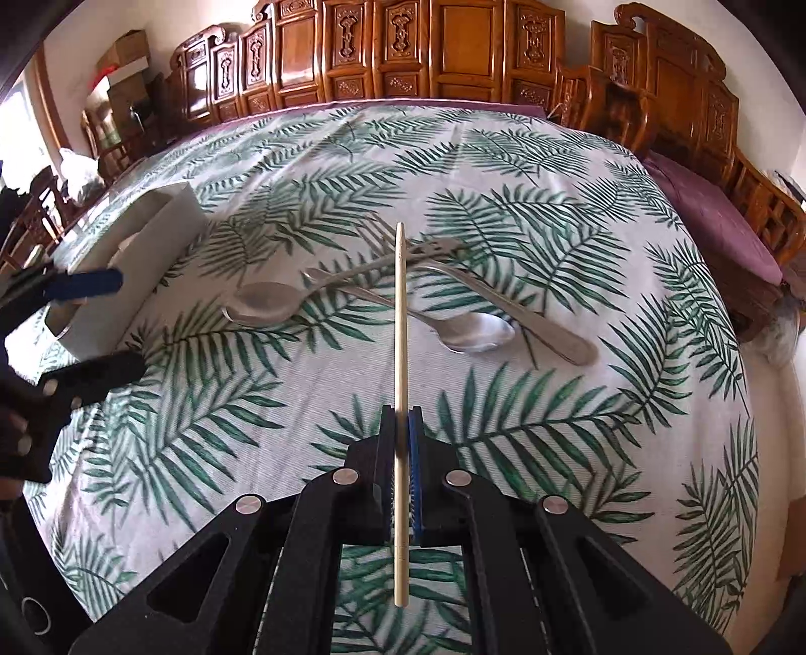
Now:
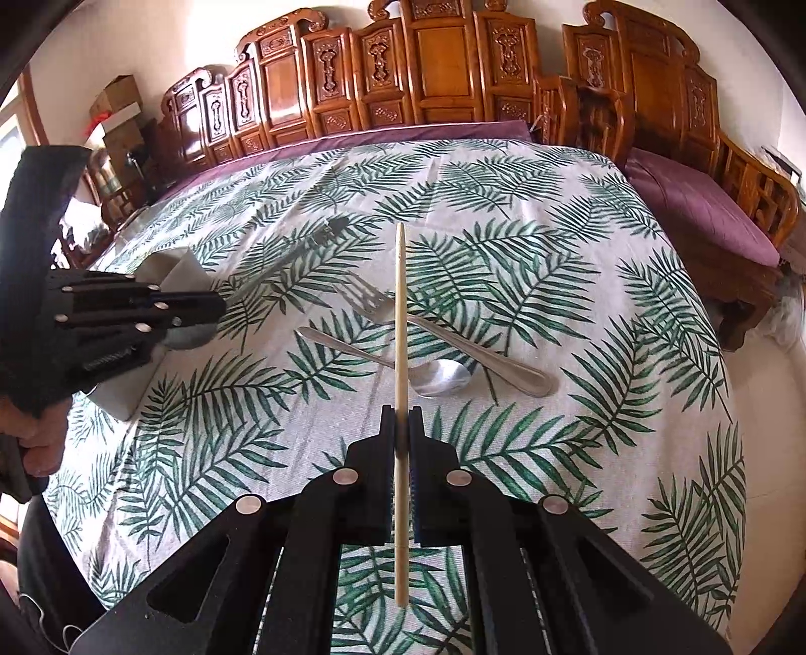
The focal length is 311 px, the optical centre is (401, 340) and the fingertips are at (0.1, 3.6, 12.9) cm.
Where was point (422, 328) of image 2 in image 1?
[454, 278]
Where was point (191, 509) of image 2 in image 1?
[163, 476]
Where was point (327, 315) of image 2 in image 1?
[341, 258]
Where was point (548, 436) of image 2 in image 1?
[591, 407]
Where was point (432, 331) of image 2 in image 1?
[464, 282]
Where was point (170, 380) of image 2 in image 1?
[151, 323]
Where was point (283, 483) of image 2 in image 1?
[278, 449]
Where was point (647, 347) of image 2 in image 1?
[677, 329]
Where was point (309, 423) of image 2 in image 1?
[314, 377]
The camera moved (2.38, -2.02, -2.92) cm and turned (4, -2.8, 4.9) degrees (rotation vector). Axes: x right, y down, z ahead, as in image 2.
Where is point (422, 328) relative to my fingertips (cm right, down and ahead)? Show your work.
In image 1: (454, 278)
Lens distortion: small
Corrected for the turn = (454, 278) rotated by (-4, 2.8, -4.9) degrees = (464, 295)
Parallax in x = 464 − 422 = 42 px
Pixels from centre = 464 − 401 = 63 px
Depth = (focal length × move right − pixels from centre × move ahead) ÷ parallax = (311 × 2.38 − 63 × (-2.92)) ÷ 42 = (740.18 − (-183.96)) ÷ 42 = 924.14 ÷ 42 = 22.0 cm
Right of the camera = (x − centre x) × depth ÷ focal length = (422 − 401) × 22.0 ÷ 311 = 1.5 cm
Down from the camera = (y − centre y) × depth ÷ focal length = (328 − 340) × 22.0 ÷ 311 = -0.8 cm
Offset = (right, down, depth) − fingertips = (1.5, -0.8, 22.0) − (0.1, 3.6, 12.9) = (1.4, -4.4, 9.1) cm
Would closing now pinch that exact spot? no
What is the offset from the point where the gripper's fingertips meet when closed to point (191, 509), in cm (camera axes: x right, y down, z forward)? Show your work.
In image 1: (163, 476)
Lens distortion: too large to triangulate
Depth by eye ≈ 15.9 cm
Right of the camera ≈ -15.0 cm
Down from the camera ≈ 12.1 cm
Offset = (right, down, depth) − fingertips = (-15.0, 12.1, 15.9) − (0.1, 3.6, 12.9) = (-15.1, 8.5, 3.0) cm
Would closing now pinch that exact spot? no
